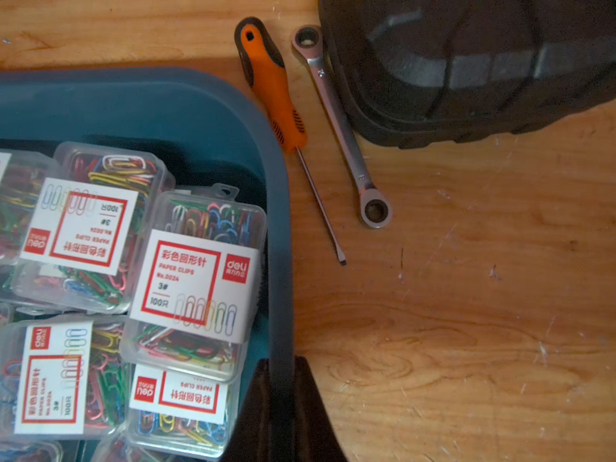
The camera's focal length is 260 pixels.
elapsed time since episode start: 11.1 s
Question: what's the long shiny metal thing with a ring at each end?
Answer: a double-ended ratcheting wrench

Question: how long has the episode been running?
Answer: 11.1 s

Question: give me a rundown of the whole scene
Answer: A blue bin on the left holds several clear plastic boxes of colored paper clips with white and red labels. To its right, a screwdriver and a double-ended wrench lie on a wooden surface, with a black molded object at the top right. Dark gripper parts show at the bottom edge.

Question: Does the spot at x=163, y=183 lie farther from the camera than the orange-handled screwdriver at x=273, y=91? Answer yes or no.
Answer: No.

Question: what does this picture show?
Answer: A wooden surface with a bin of boxed paper clips, two hand tools and a black molded object, seen from above a gripper.

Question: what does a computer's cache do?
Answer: It keeps frequently used data close at hand so it can be accessed faster.

